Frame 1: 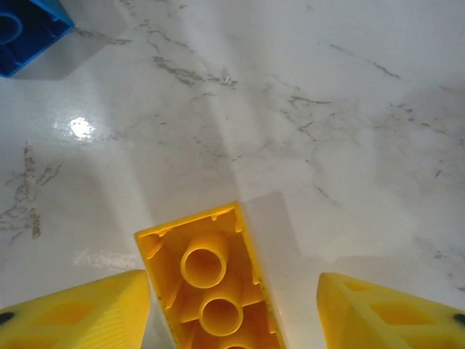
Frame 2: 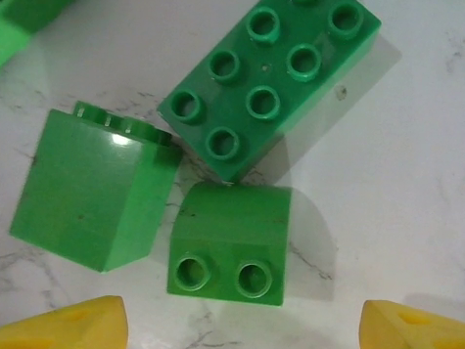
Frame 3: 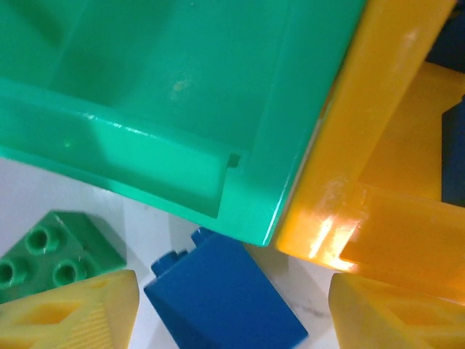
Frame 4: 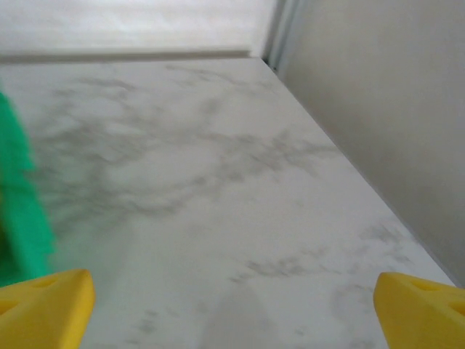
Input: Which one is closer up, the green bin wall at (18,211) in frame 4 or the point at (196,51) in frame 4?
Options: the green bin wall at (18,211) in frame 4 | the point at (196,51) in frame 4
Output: the green bin wall at (18,211) in frame 4
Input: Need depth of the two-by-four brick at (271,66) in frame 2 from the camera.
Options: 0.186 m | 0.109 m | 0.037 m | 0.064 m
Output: 0.109 m
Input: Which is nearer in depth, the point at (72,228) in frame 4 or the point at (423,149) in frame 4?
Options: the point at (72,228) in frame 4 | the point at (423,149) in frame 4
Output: the point at (72,228) in frame 4
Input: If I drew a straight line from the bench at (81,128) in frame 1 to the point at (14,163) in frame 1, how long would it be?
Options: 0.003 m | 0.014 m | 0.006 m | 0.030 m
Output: 0.030 m
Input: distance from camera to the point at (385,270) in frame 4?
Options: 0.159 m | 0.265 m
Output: 0.265 m
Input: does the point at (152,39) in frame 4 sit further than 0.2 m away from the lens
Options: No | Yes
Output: Yes
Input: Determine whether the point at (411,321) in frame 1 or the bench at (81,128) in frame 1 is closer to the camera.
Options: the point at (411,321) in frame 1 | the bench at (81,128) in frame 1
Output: the point at (411,321) in frame 1
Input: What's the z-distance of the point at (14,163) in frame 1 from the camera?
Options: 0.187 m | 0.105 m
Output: 0.105 m
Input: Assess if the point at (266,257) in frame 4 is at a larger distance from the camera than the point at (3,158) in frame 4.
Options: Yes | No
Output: Yes
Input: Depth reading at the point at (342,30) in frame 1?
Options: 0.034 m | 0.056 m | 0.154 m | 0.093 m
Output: 0.093 m
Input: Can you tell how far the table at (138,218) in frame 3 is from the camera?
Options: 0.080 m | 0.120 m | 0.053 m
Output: 0.120 m
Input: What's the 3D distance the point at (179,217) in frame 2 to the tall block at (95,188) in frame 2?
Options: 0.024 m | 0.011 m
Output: 0.024 m
